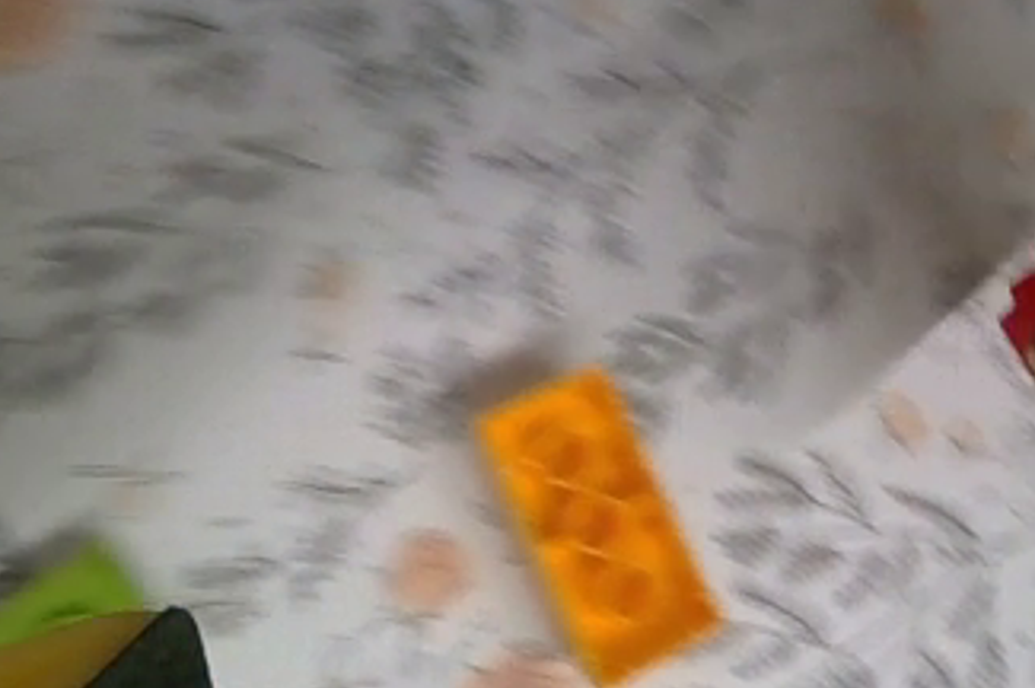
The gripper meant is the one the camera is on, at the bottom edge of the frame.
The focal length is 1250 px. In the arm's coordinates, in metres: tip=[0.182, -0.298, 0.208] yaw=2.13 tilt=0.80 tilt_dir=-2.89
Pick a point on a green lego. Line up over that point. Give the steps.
Green lego: at (87, 587)
Where the gripper would land: (369, 627)
Gap right in the image ≈ -0.057 m
Gap up in the image ≈ 0.009 m
Image right, in the arm's axes = (cos(yaw), sin(yaw)) = (cos(2.13), sin(2.13)) = (-0.531, 0.848)
Image up, in the arm's axes = (-sin(yaw), cos(yaw)) = (-0.848, -0.531)
Move = gap right × image right + gap up × image up = -0.057 × (-0.531, 0.848) + 0.009 × (-0.848, -0.531) = (0.023, -0.053) m
Goal = tip + move = (0.182, -0.298) + (0.023, -0.053) = (0.205, -0.351) m
Length of the move = √(0.023² + (-0.053)²) = 0.058 m
Lined up to begin with (within 0.02 m)? 0.058 ≥ 0.02, so no
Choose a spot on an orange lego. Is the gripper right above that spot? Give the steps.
Orange lego: at (593, 523)
Where the gripper would land: (369, 627)
Gap right in the image ≈ 0.046 m
Gap up in the image ≈ 0.021 m
Image right, in the arm's axes = (cos(yaw), sin(yaw)) = (cos(2.13), sin(2.13)) = (-0.531, 0.848)
Image up, in the arm's axes = (-sin(yaw), cos(yaw)) = (-0.848, -0.531)
Move = gap right × image right + gap up × image up = 0.046 × (-0.531, 0.848) + 0.021 × (-0.848, -0.531) = (-0.042, 0.028) m
Goal = tip + move = (0.182, -0.298) + (-0.042, 0.028) = (0.140, -0.270) m
Length of the move = √((-0.042)² + 0.028²) = 0.050 m
Lined up (within 0.02 m)? 0.050 ≥ 0.02, so no
